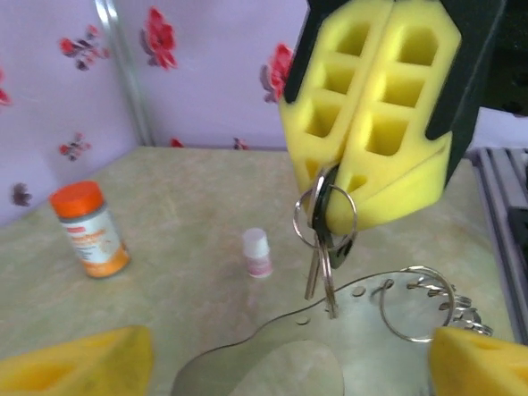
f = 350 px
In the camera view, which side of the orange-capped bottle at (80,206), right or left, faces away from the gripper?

left

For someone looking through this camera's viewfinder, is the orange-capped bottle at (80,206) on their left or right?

left

